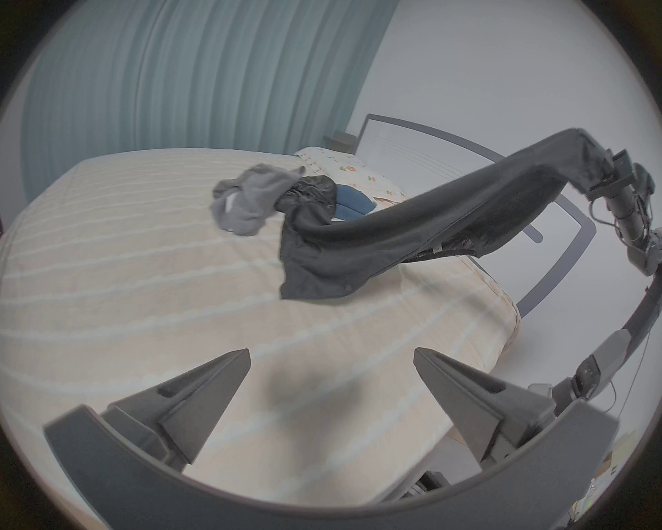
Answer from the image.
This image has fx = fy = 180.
Q: Determine whether the surface at (x=483, y=301) or the surface at (x=421, y=234) is closer to the camera. Reply in plain English.
A: Of the surface at (x=421, y=234) and the surface at (x=483, y=301), the one nearer the lens is the surface at (x=421, y=234).
Q: Depth to the surface at (x=208, y=221), please. Reply in plain English.
A: The depth of the surface at (x=208, y=221) is 349 millimetres.
Q: i need the depth for the surface at (x=377, y=242)
Reply in plain English.
A: The depth of the surface at (x=377, y=242) is 252 millimetres.
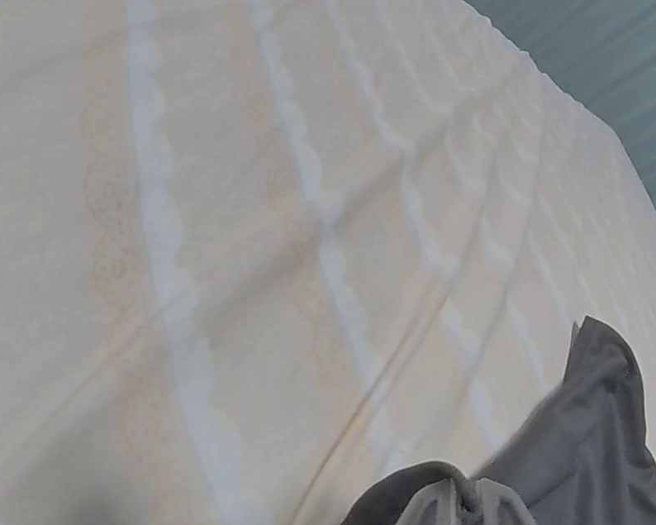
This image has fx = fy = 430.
Q: Determine whether the surface at (x=606, y=178) or the surface at (x=581, y=181) is closer to the camera. Reply in plain English.
A: Of the surface at (x=581, y=181) and the surface at (x=606, y=178), the one nearer the lens is the surface at (x=581, y=181).
Q: Depth to the surface at (x=503, y=421), please. Reply in plain English.
A: The depth of the surface at (x=503, y=421) is 212 millimetres.
Q: i need the depth for the surface at (x=78, y=318)
Reply in plain English.
A: The depth of the surface at (x=78, y=318) is 131 millimetres.
